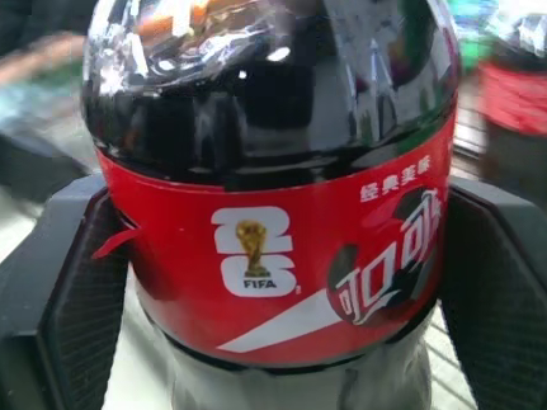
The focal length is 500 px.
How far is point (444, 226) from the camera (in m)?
0.085
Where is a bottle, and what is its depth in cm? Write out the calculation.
Location: (309, 278)
Edge pixels: (99, 157), (449, 157)
Size in pixels = 449 - 99 = 350 px
Real size ≈ 4.9 cm
Distance = focal length · real size / size in pixels = 500 · 4.9 / 350 = 7.0 cm
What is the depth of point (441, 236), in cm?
7.7
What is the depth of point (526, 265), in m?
0.065
